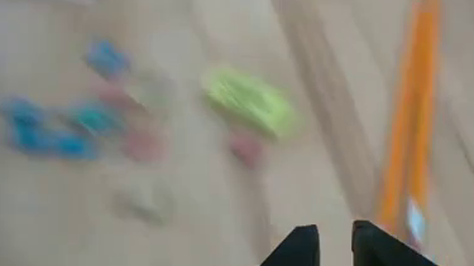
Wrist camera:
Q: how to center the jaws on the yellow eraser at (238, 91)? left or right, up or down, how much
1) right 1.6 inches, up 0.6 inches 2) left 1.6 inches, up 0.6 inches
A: 2
